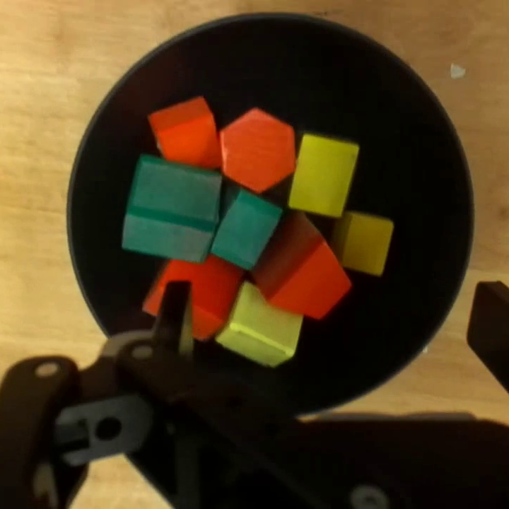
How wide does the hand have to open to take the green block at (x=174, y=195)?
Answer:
41 millimeters
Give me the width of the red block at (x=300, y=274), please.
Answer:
44 millimeters
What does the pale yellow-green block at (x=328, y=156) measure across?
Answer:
27 millimeters
